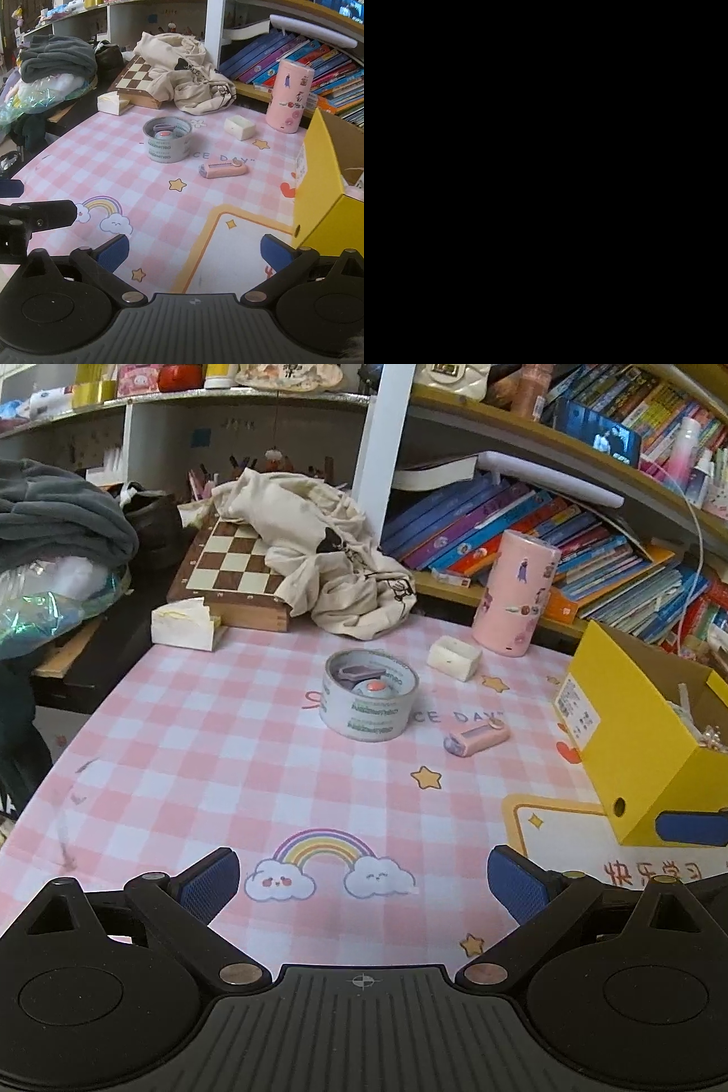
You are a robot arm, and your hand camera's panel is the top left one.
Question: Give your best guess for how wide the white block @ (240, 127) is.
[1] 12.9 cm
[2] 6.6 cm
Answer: [2]

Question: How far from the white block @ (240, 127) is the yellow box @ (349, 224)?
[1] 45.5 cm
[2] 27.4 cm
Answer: [2]

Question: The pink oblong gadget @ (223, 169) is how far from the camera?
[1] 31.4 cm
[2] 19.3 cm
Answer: [1]

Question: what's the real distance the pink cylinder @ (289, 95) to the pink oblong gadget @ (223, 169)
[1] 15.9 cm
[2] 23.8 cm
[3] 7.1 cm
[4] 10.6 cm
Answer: [2]

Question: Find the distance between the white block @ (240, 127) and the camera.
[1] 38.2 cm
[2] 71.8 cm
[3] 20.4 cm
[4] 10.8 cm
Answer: [1]

